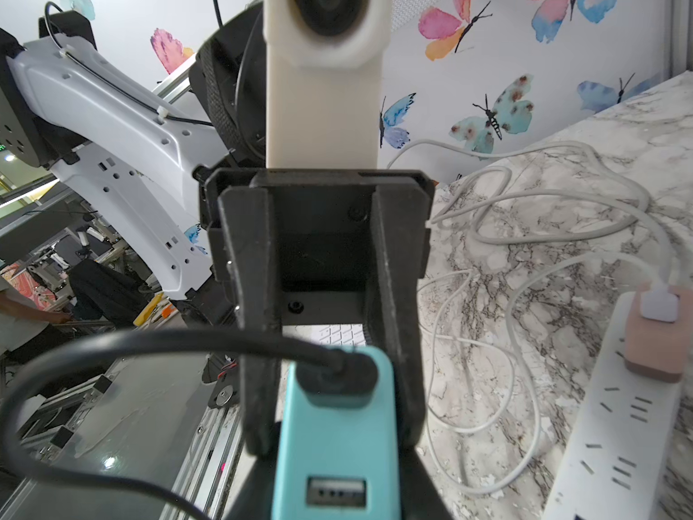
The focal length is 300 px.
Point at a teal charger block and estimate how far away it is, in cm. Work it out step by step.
Location: (339, 444)
Edges: (279, 442), (397, 442)
Apparent span = 397 - 279 = 118 px
Physical span ≈ 2.7 cm
Distance = focal length * physical span / apparent span = 300 * 2.7 / 118 = 6.9 cm
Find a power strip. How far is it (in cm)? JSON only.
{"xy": [600, 502], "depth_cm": 17.3}
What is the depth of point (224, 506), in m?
0.331
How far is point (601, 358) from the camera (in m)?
0.223
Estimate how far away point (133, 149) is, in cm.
23.2
